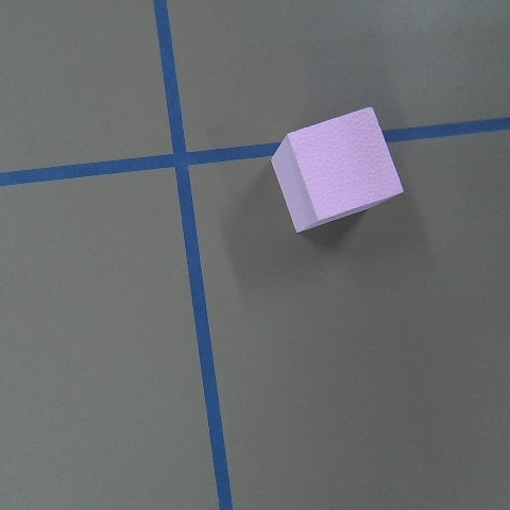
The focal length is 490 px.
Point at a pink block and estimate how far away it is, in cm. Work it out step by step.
Pixel: (335, 169)
Endpoints: (280, 187), (387, 149)
Size in the image = √((387 − 280)² + (187 − 149)²) = 114 px
True size ≈ 7.9 cm
Distance = focal length × true size ÷ size in the image = 490 × 7.9 ÷ 114 = 34.0 cm
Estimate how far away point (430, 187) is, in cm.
38.3
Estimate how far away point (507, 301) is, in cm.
38.2
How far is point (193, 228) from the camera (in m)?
0.369
